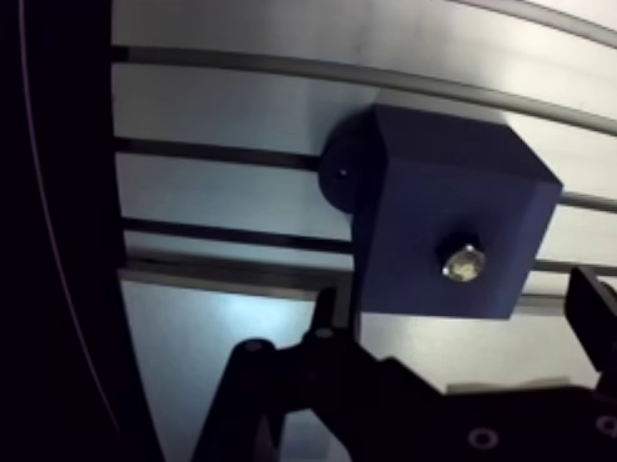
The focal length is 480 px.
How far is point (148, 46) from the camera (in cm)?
20.9
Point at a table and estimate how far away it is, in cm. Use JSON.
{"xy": [230, 50], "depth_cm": 20.9}
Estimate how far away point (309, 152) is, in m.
0.244
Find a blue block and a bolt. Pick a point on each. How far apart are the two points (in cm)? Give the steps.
Blue block: pixel (412, 192), depth ≈ 18.3 cm
Bolt: pixel (462, 261), depth ≈ 19.4 cm
Difference across the image ≈ 3.4 cm
Depth difference = 19.4 − 18.3 = 1.1 cm
Total distance = √(difference across the image² + depth difference²) = √(3.4² + 1.1²) = 3.6 cm
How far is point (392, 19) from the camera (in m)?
0.211
